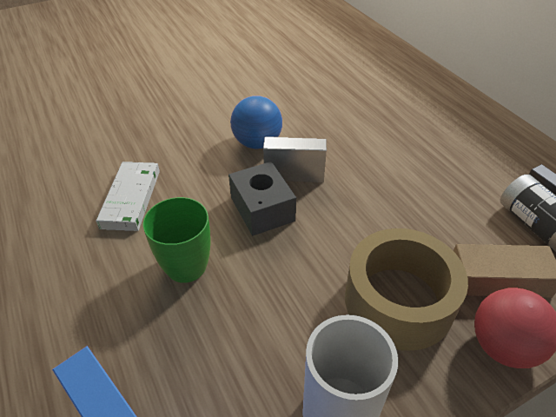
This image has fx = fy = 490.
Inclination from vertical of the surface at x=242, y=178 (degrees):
90
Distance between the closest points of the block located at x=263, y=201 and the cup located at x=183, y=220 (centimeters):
5
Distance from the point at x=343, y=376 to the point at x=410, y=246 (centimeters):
14
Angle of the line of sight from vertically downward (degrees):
44
